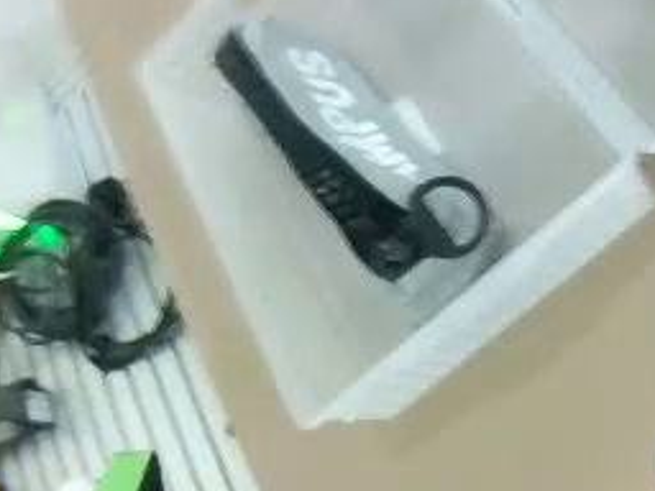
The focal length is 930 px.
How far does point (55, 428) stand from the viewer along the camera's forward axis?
2.928 feet

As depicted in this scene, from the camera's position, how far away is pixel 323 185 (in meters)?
0.460

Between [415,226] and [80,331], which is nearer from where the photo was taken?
[415,226]

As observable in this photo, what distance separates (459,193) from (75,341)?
560mm

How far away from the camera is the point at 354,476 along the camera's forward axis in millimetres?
520

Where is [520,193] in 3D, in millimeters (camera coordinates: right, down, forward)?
(106, -28, 502)

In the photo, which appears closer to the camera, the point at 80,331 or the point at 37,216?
the point at 80,331

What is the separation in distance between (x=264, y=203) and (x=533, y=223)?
0.595ft

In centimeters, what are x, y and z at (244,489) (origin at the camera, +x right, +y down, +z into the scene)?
(-6.9, 19.9, 74.0)

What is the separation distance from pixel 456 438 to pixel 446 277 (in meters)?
0.090

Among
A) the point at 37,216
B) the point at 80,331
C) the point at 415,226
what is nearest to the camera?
the point at 415,226

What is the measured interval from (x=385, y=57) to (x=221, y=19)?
0.369 feet

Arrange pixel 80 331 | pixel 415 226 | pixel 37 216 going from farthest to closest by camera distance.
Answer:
pixel 37 216 → pixel 80 331 → pixel 415 226

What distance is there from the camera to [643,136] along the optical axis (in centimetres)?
39.0

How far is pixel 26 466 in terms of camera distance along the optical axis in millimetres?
902

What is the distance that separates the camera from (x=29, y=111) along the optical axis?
1.055 metres

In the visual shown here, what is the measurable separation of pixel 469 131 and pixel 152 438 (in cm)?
44.4

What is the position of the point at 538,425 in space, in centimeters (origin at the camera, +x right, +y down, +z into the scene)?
(10.7, 9.3, 46.2)

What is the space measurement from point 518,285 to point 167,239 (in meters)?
0.300

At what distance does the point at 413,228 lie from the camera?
44.6cm

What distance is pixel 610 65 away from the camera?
19.21 inches

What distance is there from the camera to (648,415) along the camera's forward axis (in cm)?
42.9
